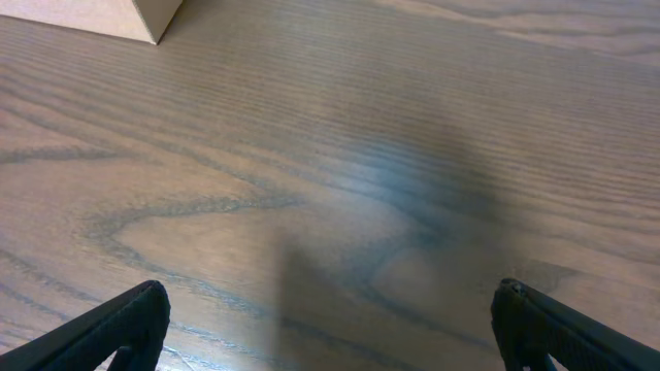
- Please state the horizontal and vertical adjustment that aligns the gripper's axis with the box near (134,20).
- 129 millimeters to the left / 79 millimeters up
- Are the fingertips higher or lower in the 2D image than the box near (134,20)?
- lower
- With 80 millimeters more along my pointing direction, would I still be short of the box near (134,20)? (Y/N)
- Y
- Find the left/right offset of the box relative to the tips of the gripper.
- 129 millimeters to the left
